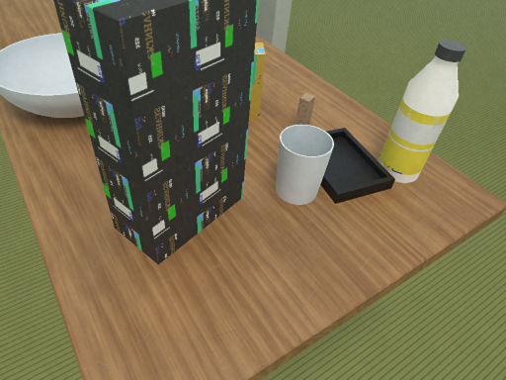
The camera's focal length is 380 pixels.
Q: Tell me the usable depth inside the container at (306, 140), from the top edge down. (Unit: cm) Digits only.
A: 8
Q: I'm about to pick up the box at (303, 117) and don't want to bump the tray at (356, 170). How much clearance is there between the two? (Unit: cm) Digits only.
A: 3
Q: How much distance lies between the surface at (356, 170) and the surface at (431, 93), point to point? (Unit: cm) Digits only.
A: 14
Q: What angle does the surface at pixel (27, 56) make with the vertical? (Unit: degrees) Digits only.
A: 22
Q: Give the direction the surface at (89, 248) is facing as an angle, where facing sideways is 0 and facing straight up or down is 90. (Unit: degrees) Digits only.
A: 90
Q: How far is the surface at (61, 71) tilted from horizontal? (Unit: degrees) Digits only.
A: 39
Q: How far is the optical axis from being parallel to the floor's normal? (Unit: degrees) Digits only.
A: 46
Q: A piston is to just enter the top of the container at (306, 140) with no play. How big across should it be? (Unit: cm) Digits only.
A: 6
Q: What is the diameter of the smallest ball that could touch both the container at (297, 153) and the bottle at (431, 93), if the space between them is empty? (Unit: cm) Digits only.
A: 10
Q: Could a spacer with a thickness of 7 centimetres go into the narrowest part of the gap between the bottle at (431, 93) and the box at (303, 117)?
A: yes
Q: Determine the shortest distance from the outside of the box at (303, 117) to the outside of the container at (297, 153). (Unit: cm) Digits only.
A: 11
